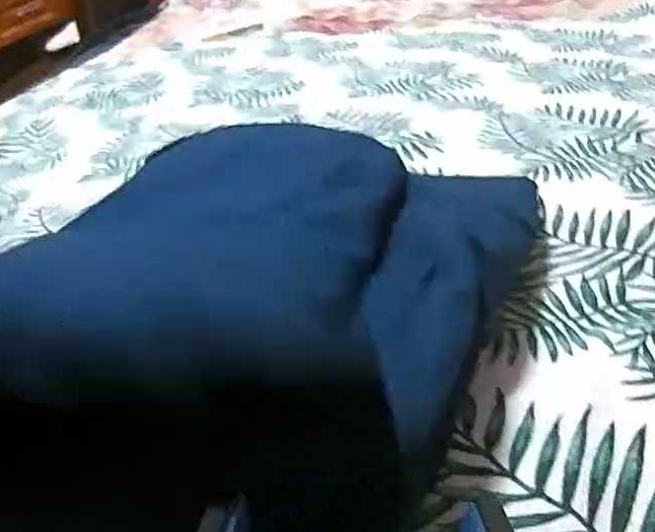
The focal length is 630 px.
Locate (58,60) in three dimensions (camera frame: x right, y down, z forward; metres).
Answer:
(-0.806, -0.638, 1.692)

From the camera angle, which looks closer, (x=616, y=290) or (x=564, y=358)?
(x=564, y=358)

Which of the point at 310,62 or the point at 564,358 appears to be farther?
the point at 310,62

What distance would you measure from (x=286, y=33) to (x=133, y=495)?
1.032 meters

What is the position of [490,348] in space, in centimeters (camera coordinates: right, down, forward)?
(7.2, 3.5, 26.7)

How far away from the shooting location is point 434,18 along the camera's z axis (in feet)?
3.473

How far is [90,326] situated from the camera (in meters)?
0.119

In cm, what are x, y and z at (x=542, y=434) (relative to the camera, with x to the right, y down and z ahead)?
(7.8, 6.0, 21.0)

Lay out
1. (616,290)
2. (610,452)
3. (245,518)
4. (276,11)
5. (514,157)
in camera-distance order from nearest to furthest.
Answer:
(245,518) < (610,452) < (616,290) < (514,157) < (276,11)

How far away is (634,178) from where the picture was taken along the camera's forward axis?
1.312 ft

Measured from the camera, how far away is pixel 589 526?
16.9cm

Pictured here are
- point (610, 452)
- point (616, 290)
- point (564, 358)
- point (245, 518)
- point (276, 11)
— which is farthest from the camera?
point (276, 11)

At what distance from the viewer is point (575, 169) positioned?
0.423m

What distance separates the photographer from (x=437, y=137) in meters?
0.511

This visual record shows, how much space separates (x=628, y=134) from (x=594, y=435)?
34.5 centimetres

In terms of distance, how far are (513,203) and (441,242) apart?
0.299 ft

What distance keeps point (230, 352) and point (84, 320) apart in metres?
0.033

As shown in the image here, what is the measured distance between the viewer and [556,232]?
357mm

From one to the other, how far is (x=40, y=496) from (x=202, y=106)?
2.129 feet

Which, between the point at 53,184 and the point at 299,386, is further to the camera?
the point at 53,184

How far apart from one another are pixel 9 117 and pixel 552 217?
899 millimetres

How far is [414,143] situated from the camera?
503 millimetres

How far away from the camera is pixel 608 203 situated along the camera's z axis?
0.377 m
